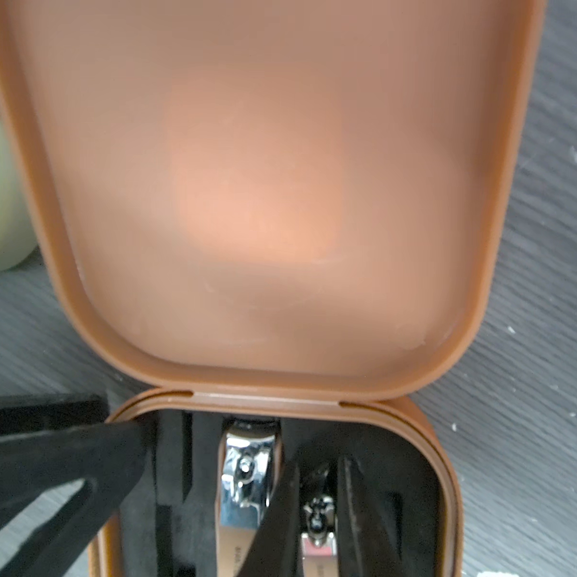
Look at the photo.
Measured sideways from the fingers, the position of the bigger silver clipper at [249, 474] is 2 cm left.
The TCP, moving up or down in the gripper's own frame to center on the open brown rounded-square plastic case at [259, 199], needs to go 7 cm up.
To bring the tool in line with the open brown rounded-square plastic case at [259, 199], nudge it left.
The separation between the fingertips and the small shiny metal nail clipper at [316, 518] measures 1 cm.
